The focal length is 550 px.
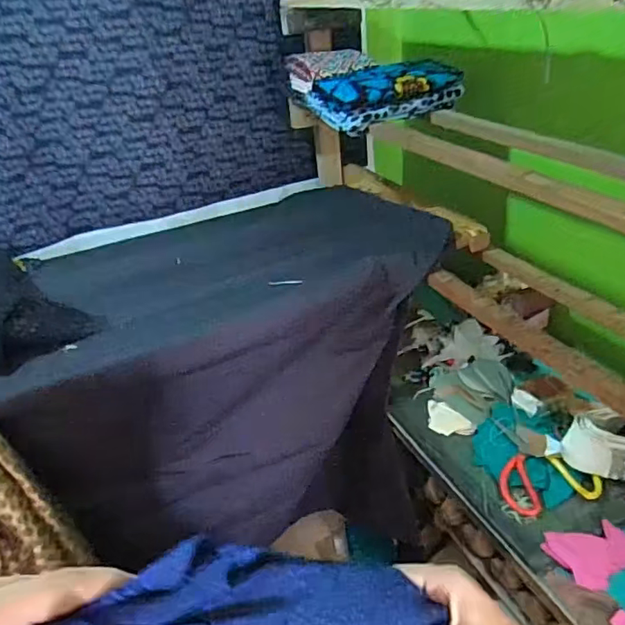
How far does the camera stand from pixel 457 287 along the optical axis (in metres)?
0.974

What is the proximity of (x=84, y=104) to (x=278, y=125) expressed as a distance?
457mm

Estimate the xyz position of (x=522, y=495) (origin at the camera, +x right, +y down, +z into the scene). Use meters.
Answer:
(0.329, 0.287, 0.854)

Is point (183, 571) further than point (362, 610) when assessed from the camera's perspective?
No

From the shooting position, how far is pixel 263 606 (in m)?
0.277

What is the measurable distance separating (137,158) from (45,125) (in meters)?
0.203

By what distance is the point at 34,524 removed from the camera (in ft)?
2.754

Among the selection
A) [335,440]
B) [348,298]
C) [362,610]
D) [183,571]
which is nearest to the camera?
[183,571]

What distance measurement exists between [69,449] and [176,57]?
879 mm

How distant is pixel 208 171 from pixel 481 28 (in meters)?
0.712

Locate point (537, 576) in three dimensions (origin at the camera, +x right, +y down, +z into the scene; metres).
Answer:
(0.315, 0.369, 0.764)

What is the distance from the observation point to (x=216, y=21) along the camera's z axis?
123.4cm

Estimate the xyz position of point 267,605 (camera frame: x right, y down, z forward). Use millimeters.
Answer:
(-23, 149, 278)

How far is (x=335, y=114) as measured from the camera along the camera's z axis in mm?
1077

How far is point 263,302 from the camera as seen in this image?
96.3 centimetres

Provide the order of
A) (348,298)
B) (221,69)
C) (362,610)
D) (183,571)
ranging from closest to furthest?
(183,571) → (362,610) → (348,298) → (221,69)

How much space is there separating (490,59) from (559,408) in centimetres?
80.9

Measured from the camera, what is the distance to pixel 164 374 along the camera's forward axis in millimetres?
940

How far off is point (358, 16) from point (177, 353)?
2.971 ft

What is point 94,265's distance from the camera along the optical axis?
3.825 ft

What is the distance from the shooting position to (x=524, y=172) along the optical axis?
2.544 ft

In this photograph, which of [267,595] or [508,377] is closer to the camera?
[267,595]
